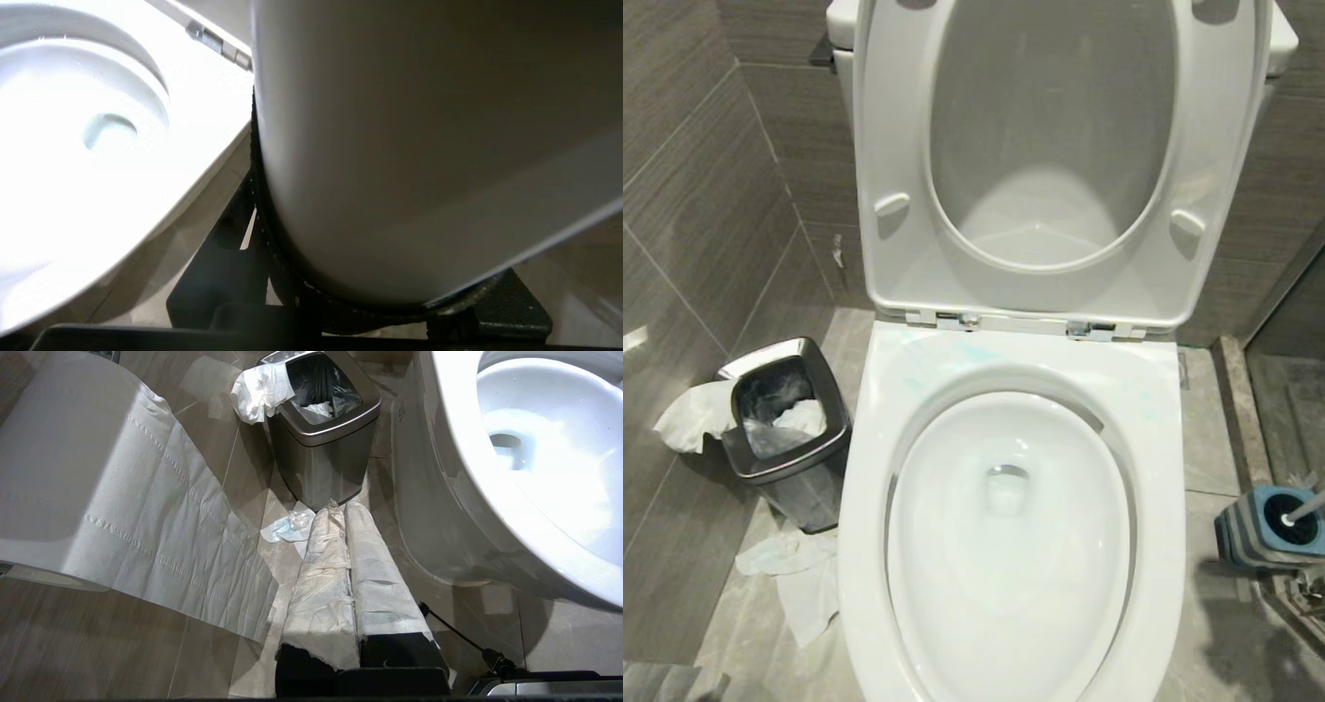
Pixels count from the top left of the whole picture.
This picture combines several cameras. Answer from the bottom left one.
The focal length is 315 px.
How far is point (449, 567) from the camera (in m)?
0.692
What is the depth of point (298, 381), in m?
0.678
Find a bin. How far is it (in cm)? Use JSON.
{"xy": [323, 443], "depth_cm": 57.2}
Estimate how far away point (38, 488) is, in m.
0.131
